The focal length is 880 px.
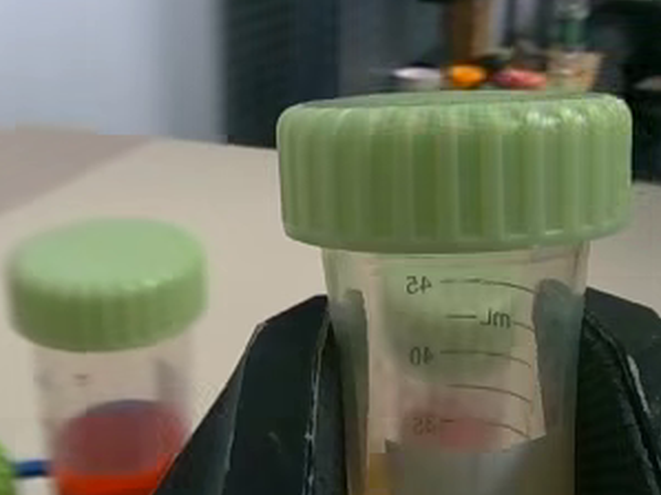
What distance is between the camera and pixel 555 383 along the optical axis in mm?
81

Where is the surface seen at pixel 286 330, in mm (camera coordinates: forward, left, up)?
(87, 4, -8)

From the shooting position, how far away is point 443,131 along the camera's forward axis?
71mm

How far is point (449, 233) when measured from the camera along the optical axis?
73 millimetres

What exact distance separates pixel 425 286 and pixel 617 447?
0.02 metres

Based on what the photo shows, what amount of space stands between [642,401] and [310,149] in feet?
0.12

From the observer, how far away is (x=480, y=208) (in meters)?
0.07

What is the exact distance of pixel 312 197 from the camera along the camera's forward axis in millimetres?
78

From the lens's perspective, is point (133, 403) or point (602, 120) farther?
point (133, 403)

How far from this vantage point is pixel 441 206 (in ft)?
0.24

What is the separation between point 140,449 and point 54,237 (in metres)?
0.04

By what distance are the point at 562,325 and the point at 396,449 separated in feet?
0.06

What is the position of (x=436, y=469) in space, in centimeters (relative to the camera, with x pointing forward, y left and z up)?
(8.1, -1.0, -2.1)

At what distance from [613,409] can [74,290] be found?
0.10 metres

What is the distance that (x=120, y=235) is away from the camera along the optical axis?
6.75 inches

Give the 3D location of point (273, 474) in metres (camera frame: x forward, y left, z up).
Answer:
(0.067, 0.004, -0.017)

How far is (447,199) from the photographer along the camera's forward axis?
72mm

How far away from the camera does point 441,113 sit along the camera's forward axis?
0.07 m
